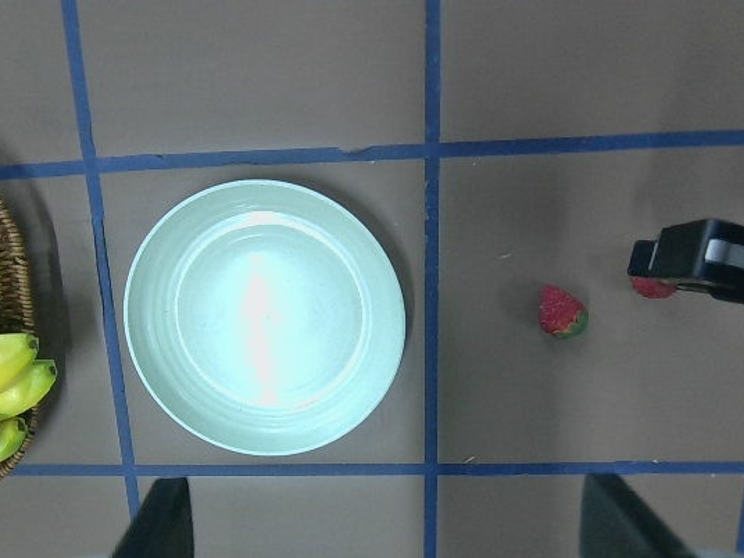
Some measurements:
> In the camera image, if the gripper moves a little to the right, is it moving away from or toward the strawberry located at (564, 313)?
toward
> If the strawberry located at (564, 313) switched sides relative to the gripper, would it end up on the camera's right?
no
